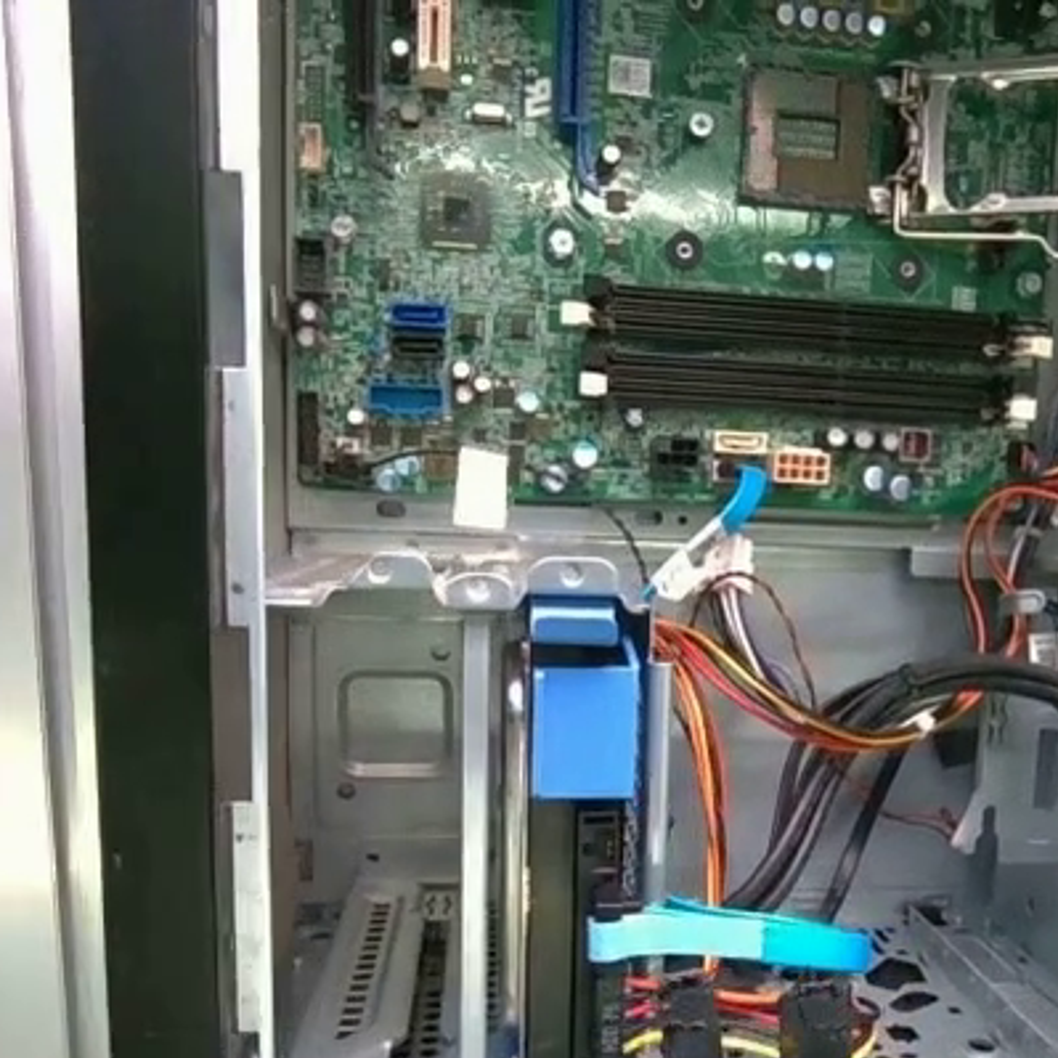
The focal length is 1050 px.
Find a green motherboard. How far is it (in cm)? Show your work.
Location: (597, 253)
Endpoints: (293, 249), (1043, 259)
Size in pixels = sqrt((1043 - 293)^2 + (259 - 249)^2) = 750 px
True size: about 24.5 cm
Distance from the camera = focal length * true size / size in pixels = 1050 * 24.5 / 750 = 34.3 cm
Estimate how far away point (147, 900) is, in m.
0.184
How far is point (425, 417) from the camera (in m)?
0.332
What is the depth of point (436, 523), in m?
0.343
